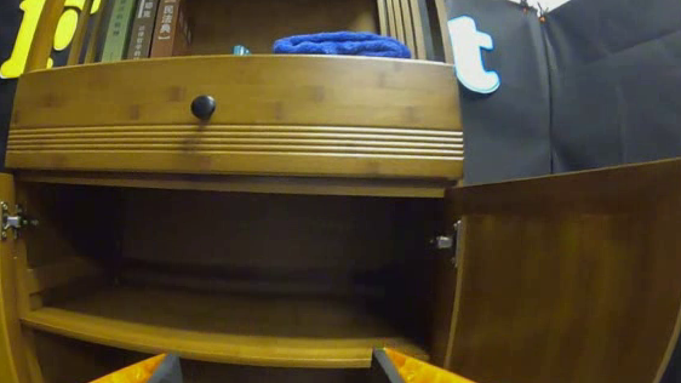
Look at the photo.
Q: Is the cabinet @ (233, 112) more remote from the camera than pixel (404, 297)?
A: Nope
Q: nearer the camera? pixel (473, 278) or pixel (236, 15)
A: Pixel (473, 278)
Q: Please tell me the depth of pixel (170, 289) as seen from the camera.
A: 27.9 in
